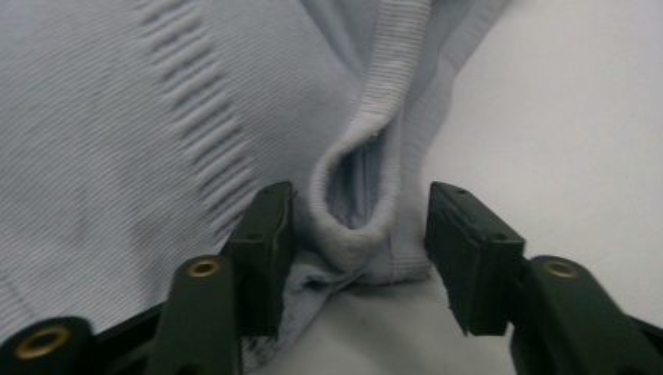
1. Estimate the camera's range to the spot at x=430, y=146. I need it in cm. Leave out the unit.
13
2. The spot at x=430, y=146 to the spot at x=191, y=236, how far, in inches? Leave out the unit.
4
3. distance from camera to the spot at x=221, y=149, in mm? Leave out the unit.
98
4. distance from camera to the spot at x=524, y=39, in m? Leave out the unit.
0.17
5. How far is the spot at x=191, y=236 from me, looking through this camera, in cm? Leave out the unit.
10
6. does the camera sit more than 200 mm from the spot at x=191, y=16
No
